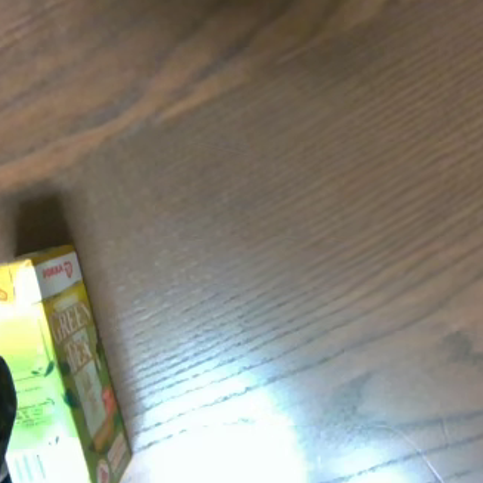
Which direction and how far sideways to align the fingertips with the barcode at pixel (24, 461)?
Left by 4.2 inches
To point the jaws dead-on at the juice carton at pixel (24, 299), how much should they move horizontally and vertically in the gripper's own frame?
Left by 4.1 inches and down by 2.2 inches
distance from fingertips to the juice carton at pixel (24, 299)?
6.4 inches
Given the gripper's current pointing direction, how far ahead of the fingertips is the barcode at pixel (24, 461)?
3.4 inches
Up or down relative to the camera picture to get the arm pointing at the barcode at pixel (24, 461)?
Down
